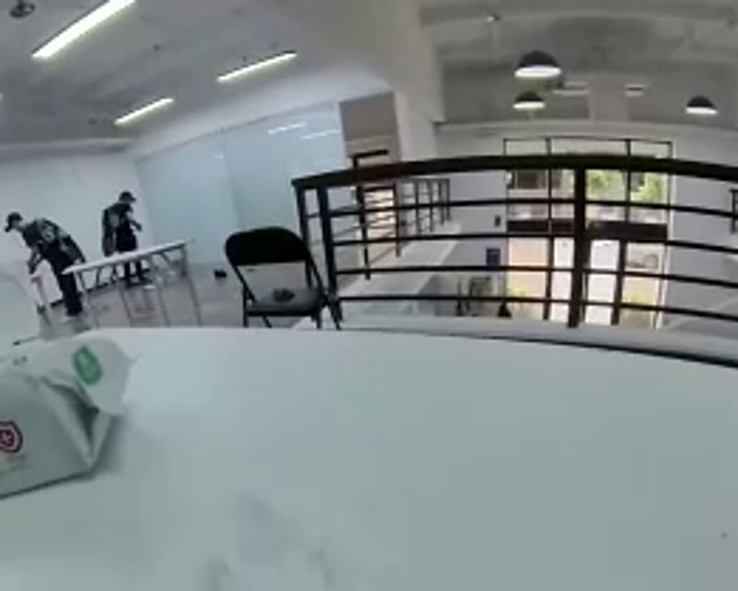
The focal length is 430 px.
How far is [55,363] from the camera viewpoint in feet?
0.584

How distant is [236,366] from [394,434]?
0.546 feet

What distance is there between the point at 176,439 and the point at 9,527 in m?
0.107

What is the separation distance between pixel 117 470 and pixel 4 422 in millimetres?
67

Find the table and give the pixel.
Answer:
[702,575]

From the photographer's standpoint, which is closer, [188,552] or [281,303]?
[188,552]

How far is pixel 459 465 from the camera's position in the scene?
197mm

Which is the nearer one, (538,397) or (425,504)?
(425,504)

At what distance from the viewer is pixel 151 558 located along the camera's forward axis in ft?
0.423

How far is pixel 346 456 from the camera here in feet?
0.668

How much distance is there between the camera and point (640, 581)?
126 millimetres

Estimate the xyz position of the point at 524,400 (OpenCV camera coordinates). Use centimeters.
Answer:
(9.7, 6.0, 26.0)

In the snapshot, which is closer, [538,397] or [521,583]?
[521,583]

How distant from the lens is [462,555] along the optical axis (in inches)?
5.54

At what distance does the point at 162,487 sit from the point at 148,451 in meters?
0.042

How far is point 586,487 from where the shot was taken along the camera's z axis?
0.178 metres

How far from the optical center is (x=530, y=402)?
0.256 m

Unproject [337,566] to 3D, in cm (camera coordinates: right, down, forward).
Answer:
(-0.7, 9.7, 13.3)
